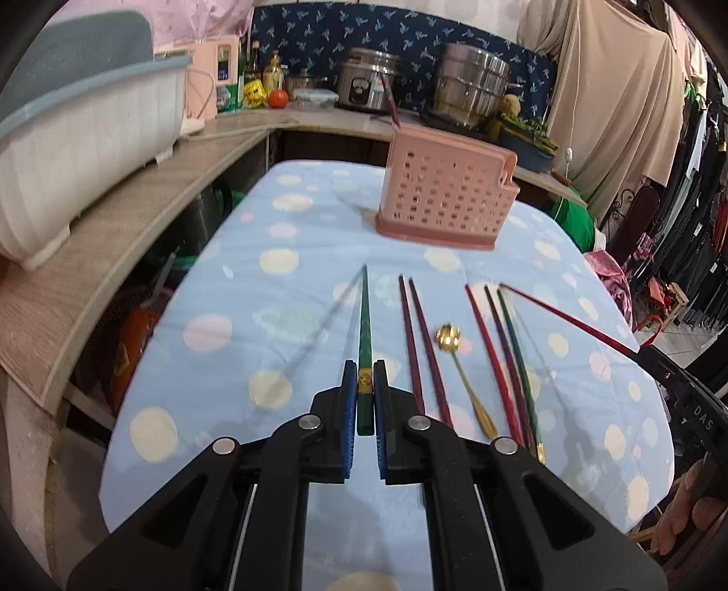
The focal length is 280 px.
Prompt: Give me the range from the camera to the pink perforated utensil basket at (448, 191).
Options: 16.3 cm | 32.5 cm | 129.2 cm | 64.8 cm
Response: 32.5 cm

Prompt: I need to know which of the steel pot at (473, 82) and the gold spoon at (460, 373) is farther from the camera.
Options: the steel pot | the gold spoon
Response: the steel pot

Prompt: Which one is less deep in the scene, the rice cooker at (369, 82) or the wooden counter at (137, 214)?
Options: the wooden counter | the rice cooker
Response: the wooden counter

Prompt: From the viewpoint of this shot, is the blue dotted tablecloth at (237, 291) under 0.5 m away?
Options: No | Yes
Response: Yes

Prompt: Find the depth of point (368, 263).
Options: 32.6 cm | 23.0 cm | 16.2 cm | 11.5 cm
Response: 32.6 cm

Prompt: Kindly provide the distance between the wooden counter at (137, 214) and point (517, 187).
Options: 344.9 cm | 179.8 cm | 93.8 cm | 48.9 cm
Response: 48.9 cm

